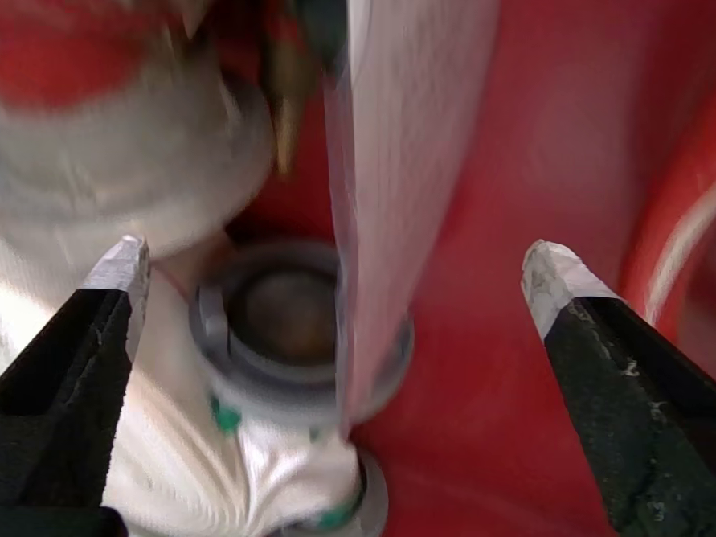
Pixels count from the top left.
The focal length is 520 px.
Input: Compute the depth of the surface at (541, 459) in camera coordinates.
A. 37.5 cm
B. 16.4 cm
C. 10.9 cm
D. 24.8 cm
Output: A.
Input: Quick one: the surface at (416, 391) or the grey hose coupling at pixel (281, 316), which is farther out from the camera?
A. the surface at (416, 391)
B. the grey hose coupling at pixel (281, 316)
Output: A.
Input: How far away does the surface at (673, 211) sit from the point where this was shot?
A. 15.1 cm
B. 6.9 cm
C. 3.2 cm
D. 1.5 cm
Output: A.
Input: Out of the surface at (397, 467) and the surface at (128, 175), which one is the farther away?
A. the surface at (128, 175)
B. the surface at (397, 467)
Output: B.
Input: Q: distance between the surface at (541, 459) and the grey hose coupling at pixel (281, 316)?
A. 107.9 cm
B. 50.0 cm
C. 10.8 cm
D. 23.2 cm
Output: D.
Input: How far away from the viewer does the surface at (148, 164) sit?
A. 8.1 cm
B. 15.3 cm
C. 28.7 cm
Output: B.
